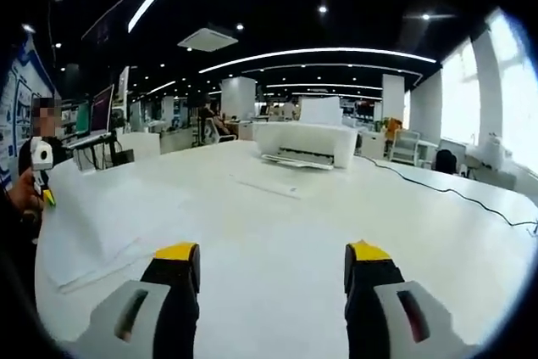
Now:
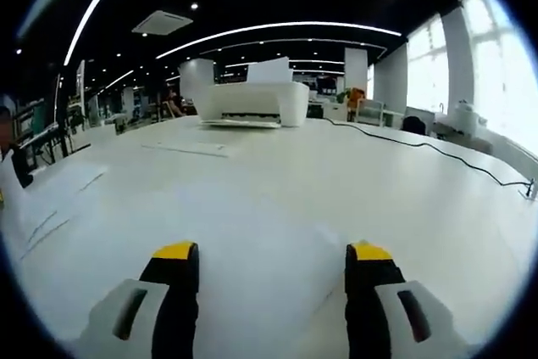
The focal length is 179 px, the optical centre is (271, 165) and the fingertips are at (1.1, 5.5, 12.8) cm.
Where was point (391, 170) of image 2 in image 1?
[420, 217]
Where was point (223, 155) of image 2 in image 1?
[295, 197]
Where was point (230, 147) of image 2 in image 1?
[298, 188]
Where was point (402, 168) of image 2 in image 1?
[432, 213]
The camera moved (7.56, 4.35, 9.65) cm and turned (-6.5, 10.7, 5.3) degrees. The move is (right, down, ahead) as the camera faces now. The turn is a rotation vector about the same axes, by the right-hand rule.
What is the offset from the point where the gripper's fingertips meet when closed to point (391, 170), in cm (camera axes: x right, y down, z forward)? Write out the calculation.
Match in image 1: (420, 217)
Lens distortion: too large to triangulate
Estimated depth: about 24.8 cm
Right of the camera: about 20.0 cm
Down from the camera: about 0.7 cm
From the fingertips = (right, down, depth) - fingertips = (20.0, 0.7, 24.8) - (1.1, 5.5, 12.8) = (18.9, -4.8, 12.0) cm
Is that point where the fingertips would close? no
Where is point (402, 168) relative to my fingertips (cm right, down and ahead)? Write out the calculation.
Match in image 1: (432, 213)
Lens distortion: too large to triangulate
Estimated depth: about 25.2 cm
Right of the camera: about 23.1 cm
Down from the camera: about 0.5 cm
From the fingertips = (right, down, depth) - fingertips = (23.1, 0.5, 25.2) - (1.1, 5.5, 12.8) = (22.0, -5.0, 12.4) cm
Is that point where the fingertips would close? no
